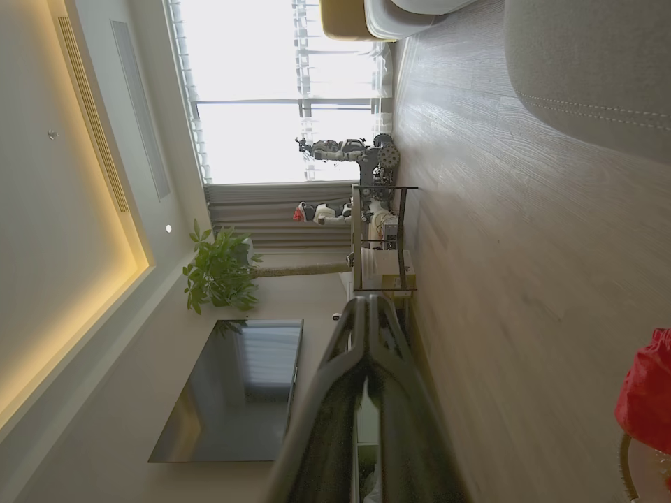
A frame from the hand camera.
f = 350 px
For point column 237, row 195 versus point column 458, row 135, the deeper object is point column 237, row 195.
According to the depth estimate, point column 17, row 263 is 2.57m from the camera.
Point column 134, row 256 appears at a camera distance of 3.77m.
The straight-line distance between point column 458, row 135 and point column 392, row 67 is 2.47m.
